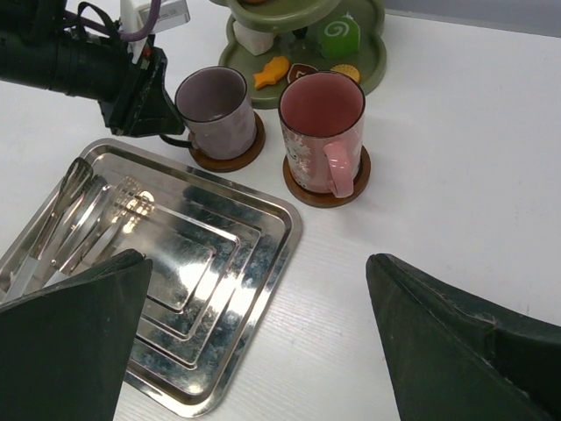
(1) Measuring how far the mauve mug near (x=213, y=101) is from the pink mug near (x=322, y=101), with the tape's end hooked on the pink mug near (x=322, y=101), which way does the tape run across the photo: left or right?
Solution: left
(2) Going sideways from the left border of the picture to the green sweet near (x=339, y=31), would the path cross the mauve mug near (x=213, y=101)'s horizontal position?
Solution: yes
